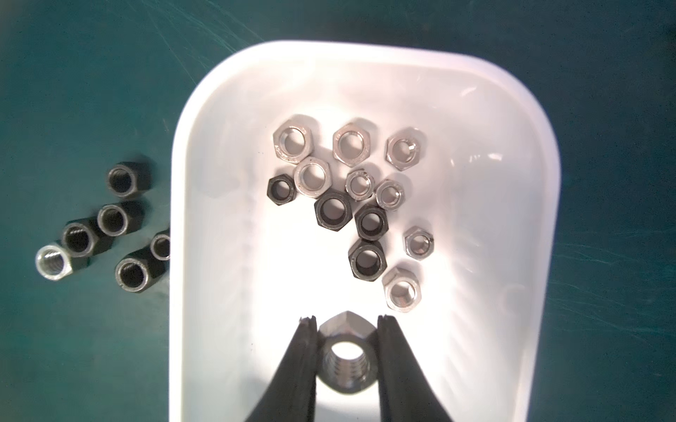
Is the small dark nut at pixel (280, 194) too wide for a parallel gripper with a 0.04 m stroke? (Y/N)
N.

Relative to the small dark nut at pixel (280, 194), where is the darker nut at pixel (334, 223) along the camera's left/right, up/down and forward/back axes? Answer in meters. Count right and down and forward as positive.
(+0.036, +0.018, -0.002)

